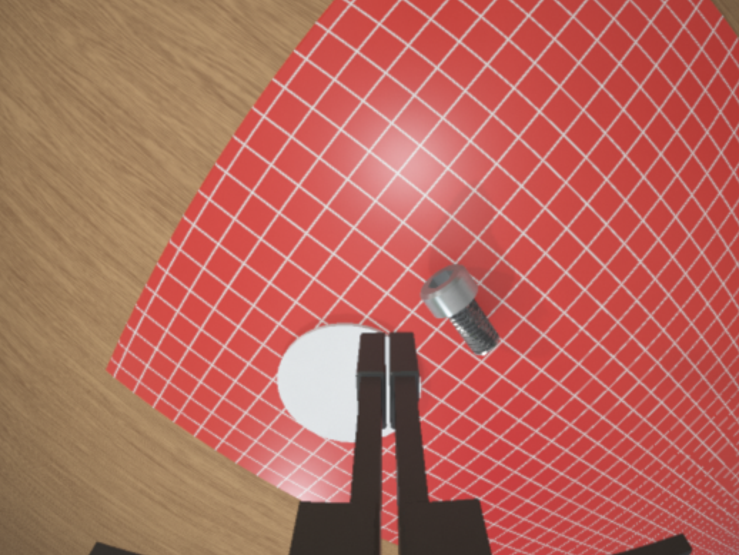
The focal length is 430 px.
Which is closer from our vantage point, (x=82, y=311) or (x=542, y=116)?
(x=542, y=116)

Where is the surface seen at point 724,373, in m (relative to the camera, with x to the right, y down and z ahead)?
(0.310, 0.090, 0.280)

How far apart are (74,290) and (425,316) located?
133.5 centimetres

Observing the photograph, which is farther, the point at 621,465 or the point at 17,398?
the point at 17,398

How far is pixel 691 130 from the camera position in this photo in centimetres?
21.6

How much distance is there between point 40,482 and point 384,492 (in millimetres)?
2306

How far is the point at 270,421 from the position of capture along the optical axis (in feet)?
1.00

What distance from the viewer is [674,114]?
0.21 metres

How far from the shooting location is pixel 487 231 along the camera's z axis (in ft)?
0.81

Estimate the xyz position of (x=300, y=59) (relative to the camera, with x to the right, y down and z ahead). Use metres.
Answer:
(-0.040, -0.122, 0.217)

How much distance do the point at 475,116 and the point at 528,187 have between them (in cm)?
5.3

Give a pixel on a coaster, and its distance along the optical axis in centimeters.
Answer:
(325, 380), 28.4 centimeters

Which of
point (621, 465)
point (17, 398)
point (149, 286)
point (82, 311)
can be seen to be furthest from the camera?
point (17, 398)

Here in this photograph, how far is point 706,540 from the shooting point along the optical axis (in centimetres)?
37.9

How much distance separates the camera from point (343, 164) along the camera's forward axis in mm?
238

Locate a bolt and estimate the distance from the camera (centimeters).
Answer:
(460, 307), 23.2 centimeters

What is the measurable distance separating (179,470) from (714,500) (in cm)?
161.6

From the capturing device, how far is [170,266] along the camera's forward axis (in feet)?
0.87

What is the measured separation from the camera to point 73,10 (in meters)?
0.86
